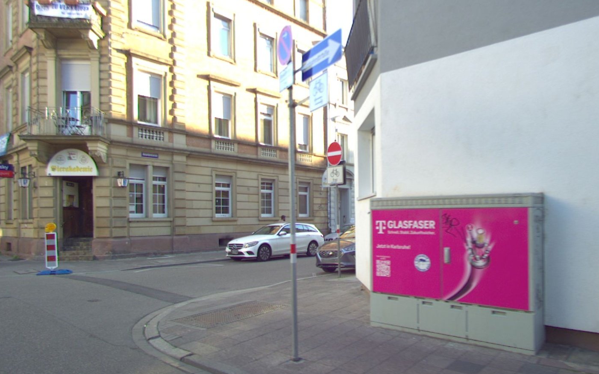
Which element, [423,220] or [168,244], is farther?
[168,244]

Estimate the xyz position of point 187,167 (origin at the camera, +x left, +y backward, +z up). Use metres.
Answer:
(4.96, -19.40, 0.85)

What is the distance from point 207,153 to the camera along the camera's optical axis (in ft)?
66.1

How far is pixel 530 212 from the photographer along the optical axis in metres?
4.23

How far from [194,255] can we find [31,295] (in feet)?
32.6

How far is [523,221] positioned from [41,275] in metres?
13.6

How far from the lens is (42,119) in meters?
16.8

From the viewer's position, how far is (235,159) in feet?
69.1

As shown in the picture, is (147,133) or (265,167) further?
(265,167)

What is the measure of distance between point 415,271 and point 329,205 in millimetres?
21333

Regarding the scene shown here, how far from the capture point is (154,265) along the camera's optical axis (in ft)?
51.0

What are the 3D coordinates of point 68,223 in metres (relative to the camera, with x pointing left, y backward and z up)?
(9.24, -17.45, -1.42)

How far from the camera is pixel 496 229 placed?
4.45 metres

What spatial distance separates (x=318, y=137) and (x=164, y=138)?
33.5ft

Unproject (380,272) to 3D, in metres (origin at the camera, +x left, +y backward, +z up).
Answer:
(-1.20, -6.19, -1.23)

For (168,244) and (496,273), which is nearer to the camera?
(496,273)

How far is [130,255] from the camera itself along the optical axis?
16980mm

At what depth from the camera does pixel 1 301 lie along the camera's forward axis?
8.27 meters

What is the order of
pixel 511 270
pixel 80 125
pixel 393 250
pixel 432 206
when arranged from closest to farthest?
pixel 511 270 < pixel 432 206 < pixel 393 250 < pixel 80 125

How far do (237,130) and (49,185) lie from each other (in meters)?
8.55

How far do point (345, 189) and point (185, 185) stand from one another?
11978mm

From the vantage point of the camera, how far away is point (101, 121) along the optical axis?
54.9 feet

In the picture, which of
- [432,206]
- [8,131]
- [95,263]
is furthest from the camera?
[8,131]
